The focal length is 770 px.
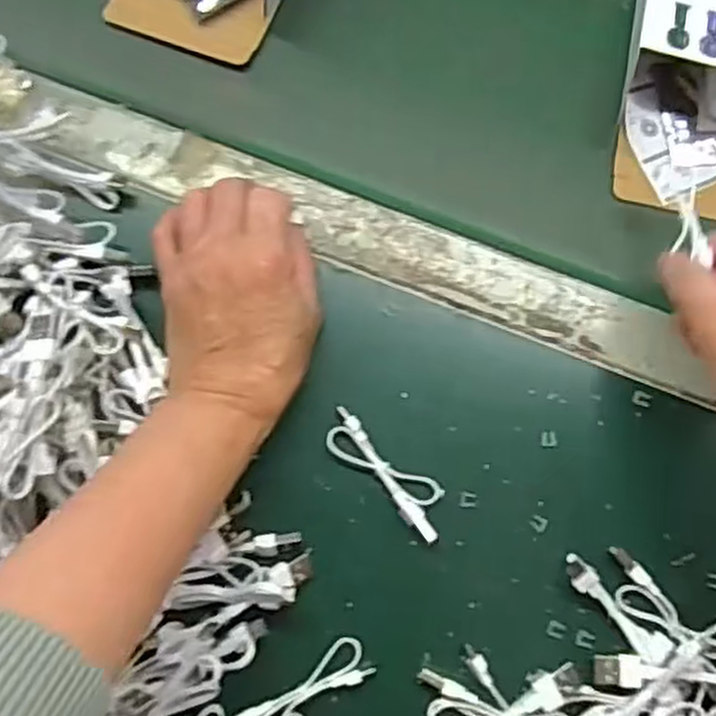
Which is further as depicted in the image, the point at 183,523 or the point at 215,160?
the point at 215,160

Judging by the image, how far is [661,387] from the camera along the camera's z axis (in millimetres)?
407

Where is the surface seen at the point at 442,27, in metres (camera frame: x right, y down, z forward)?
(0.054, -0.211, 0.468)

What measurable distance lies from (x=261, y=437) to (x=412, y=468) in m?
0.08

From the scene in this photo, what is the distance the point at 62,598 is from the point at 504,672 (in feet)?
0.69

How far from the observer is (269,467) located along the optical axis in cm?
40.0

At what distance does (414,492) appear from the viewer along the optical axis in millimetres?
396

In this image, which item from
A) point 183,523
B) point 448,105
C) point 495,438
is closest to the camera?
point 183,523

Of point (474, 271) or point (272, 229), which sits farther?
point (474, 271)

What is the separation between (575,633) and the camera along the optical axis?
387mm

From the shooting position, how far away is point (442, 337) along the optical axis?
0.41m

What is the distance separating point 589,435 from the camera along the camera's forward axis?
1.327ft

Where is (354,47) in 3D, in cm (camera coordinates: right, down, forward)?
(-0.2, -19.4, 46.5)

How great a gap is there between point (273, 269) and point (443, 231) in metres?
0.11

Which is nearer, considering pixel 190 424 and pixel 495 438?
pixel 190 424

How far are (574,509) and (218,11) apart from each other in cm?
35.2

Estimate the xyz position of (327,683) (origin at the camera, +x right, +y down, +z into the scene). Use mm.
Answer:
(-13, 151, 381)

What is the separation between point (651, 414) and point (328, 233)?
0.667 feet

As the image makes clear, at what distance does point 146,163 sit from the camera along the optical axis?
44.1 centimetres

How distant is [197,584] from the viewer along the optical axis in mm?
383

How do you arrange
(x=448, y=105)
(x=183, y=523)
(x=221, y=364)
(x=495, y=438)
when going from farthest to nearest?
(x=448, y=105) → (x=495, y=438) → (x=221, y=364) → (x=183, y=523)

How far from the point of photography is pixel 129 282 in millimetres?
400

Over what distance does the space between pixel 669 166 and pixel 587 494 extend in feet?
0.66
